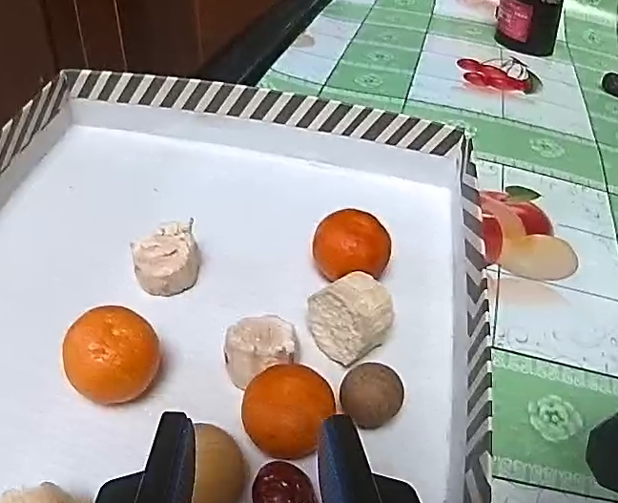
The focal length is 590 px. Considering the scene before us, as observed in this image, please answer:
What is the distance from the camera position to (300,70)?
1.382ft

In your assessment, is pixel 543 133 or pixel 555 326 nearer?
pixel 555 326

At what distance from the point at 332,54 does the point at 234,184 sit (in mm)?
206

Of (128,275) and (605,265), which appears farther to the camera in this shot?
(605,265)

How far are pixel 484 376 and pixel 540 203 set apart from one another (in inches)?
6.32

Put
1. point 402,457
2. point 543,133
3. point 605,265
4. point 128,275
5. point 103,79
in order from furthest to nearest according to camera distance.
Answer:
point 543,133 → point 103,79 → point 605,265 → point 128,275 → point 402,457

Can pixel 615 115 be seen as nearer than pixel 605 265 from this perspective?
No

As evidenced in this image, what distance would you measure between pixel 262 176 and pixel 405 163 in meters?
0.075

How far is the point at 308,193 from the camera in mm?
296

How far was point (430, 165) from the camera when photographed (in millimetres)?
302

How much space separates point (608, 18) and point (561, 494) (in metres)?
0.525

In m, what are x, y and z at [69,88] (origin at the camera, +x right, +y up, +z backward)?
(-0.135, 0.096, -0.308)

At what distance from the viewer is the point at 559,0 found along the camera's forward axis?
1.492 feet

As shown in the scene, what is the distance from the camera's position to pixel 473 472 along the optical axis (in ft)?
0.563

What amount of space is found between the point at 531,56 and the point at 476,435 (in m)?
0.409

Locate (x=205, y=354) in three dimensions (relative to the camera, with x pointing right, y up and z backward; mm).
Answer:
(-39, -39, -218)

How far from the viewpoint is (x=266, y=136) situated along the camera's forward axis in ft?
1.019

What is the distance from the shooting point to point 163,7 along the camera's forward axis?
1.339 metres

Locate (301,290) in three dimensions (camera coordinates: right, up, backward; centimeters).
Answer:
(-0.3, -1.6, -24.6)

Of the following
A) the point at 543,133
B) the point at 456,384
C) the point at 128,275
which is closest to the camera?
the point at 456,384

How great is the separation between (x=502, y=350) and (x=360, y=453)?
0.150 m

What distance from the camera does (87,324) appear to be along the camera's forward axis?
187mm

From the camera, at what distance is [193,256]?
0.782 ft
